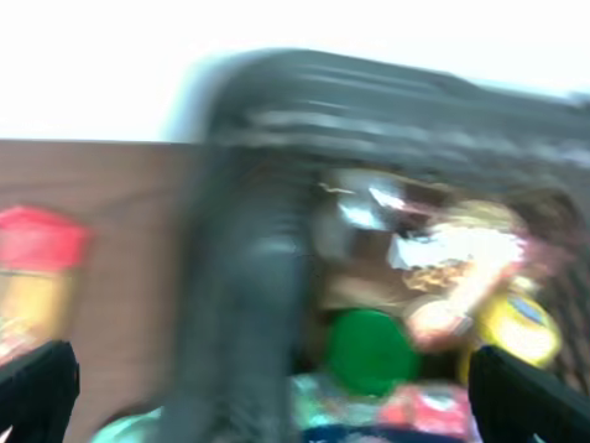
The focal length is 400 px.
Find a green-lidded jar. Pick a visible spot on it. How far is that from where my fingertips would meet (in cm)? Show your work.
Where the fingertips would meet: at (268, 365), depth ≈ 9.5 cm
Green-lidded jar: at (372, 359), depth ≈ 33.4 cm
Ahead = object depth − fingertip depth = 33.4 − 9.5 = 23.9 cm
Right of the fingertips ≈ 8.5 cm
Down from the fingertips ≈ 8.0 cm
Total distance = √(ahead² + right² + down²) = √(23.9² + 8.5² + 8.0²) = 26.6 cm
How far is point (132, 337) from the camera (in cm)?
43.6
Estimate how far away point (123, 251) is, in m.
0.472
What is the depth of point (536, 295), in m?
0.368
